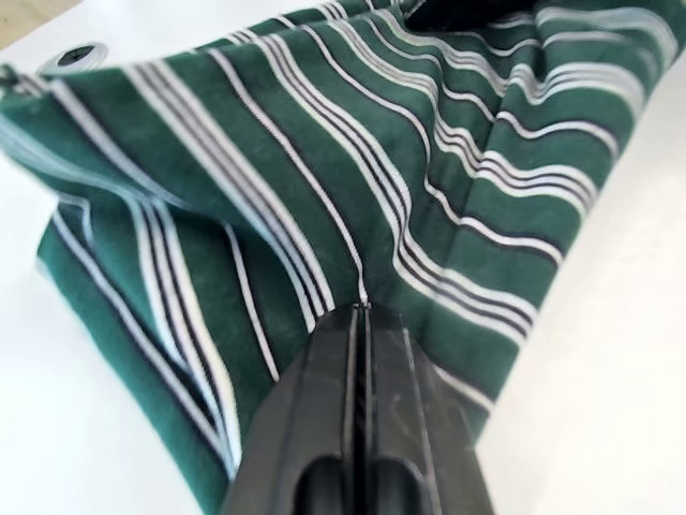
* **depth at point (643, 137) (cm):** 15.3
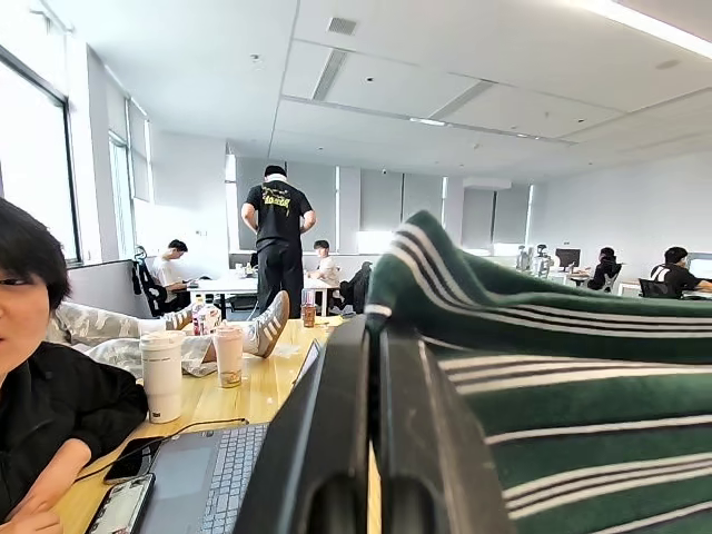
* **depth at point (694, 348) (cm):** 12.1
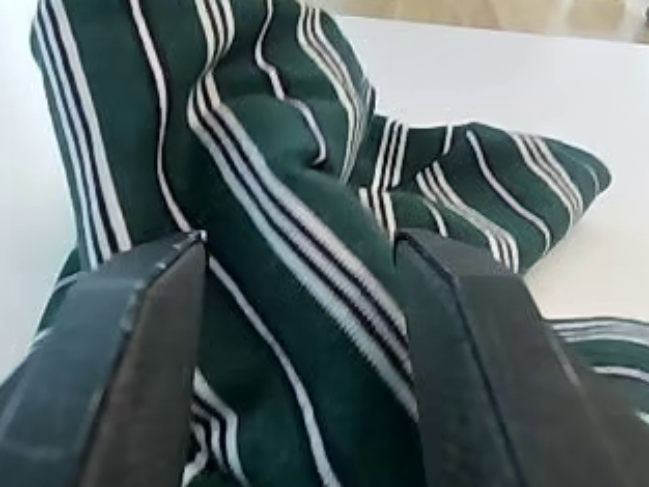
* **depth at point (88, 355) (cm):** 6.3
